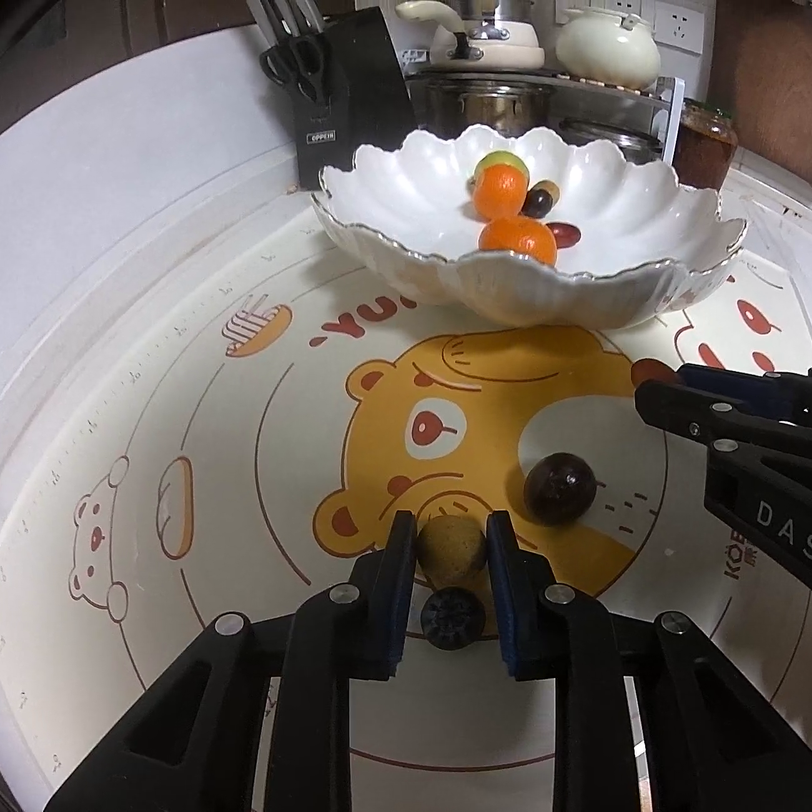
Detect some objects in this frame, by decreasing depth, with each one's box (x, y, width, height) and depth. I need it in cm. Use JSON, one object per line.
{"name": "stainless steel pot", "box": [408, 77, 143, 61], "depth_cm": 41.9}
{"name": "stainless steel pot", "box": [558, 118, 104, 46], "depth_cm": 38.9}
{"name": "dark purple grape", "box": [521, 187, 33, 32], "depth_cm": 26.4}
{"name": "white scalloped bowl", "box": [313, 125, 433, 204], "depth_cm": 24.7}
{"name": "blueberry", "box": [523, 452, 75, 74], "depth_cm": 12.9}
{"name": "blueberry", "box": [420, 587, 66, 64], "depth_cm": 11.0}

